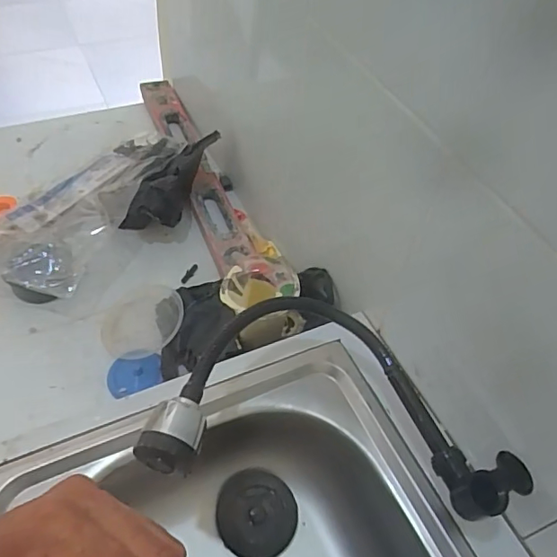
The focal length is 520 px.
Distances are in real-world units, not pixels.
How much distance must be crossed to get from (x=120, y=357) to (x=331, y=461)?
0.32m

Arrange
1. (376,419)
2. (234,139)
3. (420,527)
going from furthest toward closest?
(234,139)
(376,419)
(420,527)

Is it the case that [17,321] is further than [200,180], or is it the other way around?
[200,180]

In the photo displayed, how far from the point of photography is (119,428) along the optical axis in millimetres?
522

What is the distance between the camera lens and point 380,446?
544mm

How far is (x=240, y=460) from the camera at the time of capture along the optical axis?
24.11 inches

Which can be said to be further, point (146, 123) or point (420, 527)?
point (146, 123)

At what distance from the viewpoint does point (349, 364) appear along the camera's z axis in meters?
0.59

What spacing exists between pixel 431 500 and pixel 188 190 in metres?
0.58

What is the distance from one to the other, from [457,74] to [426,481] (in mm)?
1123

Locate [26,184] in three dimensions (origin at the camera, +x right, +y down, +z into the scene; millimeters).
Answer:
(-425, -158, 877)

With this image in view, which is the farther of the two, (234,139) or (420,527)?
(234,139)

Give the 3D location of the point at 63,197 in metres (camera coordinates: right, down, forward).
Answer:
(-0.345, -0.130, 0.833)

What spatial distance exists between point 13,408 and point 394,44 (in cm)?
113.5

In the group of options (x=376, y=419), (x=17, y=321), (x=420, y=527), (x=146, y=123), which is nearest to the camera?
(x=420, y=527)

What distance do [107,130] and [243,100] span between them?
0.31m

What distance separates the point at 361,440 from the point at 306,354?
110 mm

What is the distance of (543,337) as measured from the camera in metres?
0.61

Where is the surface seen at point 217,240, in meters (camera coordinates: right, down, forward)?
(-0.099, -0.062, 0.848)

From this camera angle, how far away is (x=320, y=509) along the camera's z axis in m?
0.60

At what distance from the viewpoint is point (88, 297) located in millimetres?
787

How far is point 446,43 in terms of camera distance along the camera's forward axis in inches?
50.01

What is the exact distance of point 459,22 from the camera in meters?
1.28
